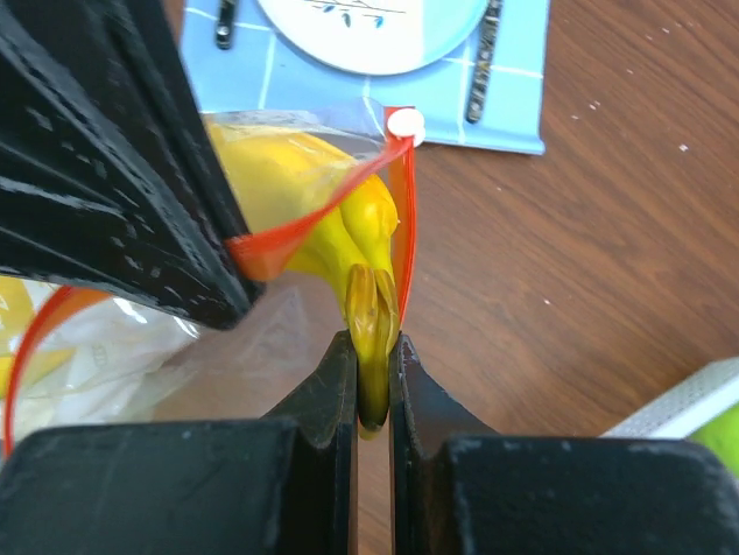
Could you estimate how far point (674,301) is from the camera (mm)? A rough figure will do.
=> ~403 mm.
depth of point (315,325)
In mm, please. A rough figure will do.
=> ~363 mm.
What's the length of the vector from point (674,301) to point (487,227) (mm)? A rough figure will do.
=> ~185 mm.
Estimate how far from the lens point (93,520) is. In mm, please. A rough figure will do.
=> ~30 mm.
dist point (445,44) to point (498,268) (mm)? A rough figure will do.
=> ~194 mm.
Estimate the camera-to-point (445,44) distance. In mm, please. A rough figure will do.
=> ~385 mm.
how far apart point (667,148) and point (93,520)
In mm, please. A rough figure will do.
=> ~497 mm.
